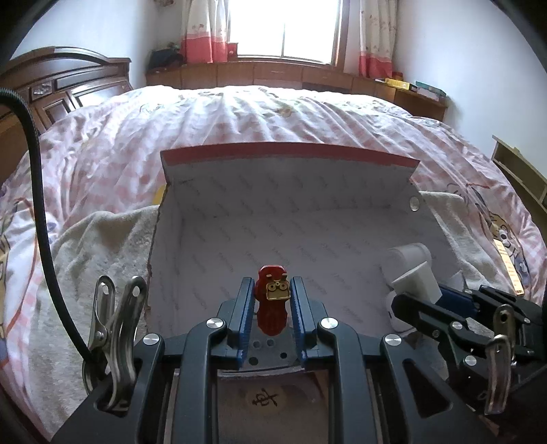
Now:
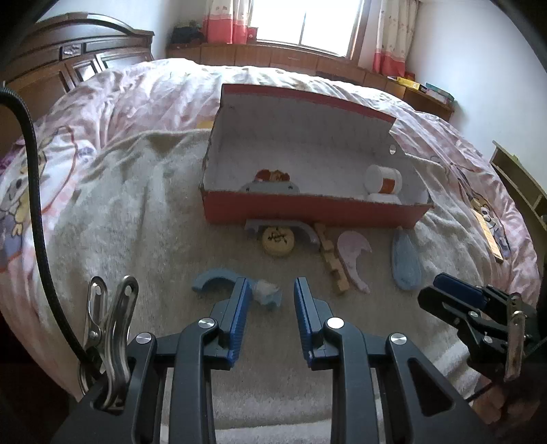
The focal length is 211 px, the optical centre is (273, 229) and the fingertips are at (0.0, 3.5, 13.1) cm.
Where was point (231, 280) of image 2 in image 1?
out of view
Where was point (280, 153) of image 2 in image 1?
[262, 239]
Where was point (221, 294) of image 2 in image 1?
out of view
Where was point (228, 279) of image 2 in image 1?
out of view
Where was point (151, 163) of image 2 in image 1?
[103, 268]
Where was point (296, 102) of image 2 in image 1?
[276, 160]
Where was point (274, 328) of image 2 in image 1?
out of view
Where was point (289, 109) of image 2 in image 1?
[268, 170]
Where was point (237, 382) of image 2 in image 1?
out of view
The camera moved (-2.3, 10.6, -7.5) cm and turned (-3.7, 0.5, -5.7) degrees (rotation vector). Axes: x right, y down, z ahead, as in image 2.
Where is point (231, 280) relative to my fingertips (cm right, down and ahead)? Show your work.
Same point in image 1: out of view, so can't triangulate
Depth by eye ≈ 16.2 cm
Right of the camera ≈ -3.4 cm
Down from the camera ≈ 4.0 cm
From the fingertips = (right, down, depth) - fingertips = (-3.4, 4.0, 16.2) - (0.0, 3.5, 13.1) = (-3.4, 0.5, 3.1) cm
Between the fingers? no
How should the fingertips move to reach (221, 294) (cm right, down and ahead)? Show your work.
Same point in image 1: out of view, so can't triangulate
Depth by eye ≈ 17.2 cm
Right of the camera ≈ -4.6 cm
Down from the camera ≈ 5.6 cm
From the fingertips = (right, down, depth) - fingertips = (-4.6, 5.6, 17.2) - (0.0, 3.5, 13.1) = (-4.6, 2.1, 4.1) cm
Between the fingers? no
